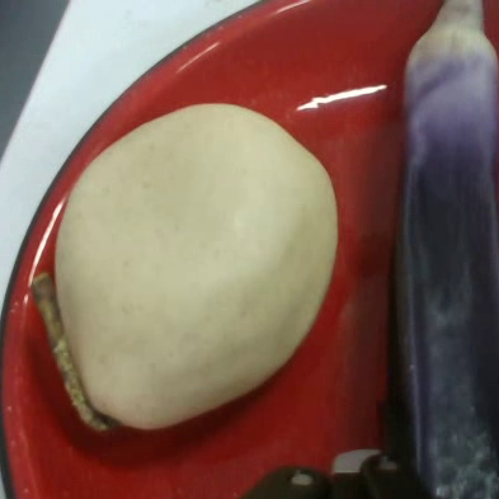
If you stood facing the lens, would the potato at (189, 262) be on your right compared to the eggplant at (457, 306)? Yes
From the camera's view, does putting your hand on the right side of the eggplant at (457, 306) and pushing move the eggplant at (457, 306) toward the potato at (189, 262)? Yes
